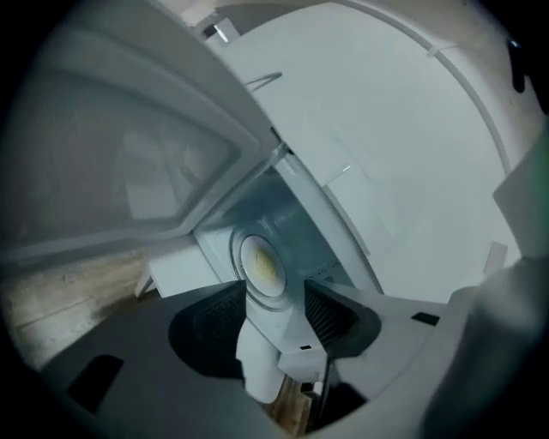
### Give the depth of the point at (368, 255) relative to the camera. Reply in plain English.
Around 40.9 cm.

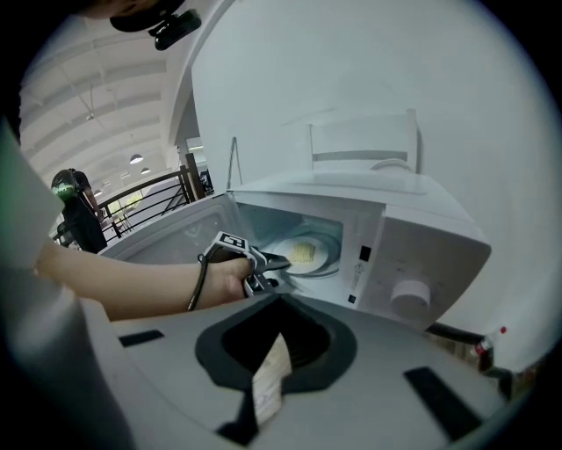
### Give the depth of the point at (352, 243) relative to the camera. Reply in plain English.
Around 14.7 cm.

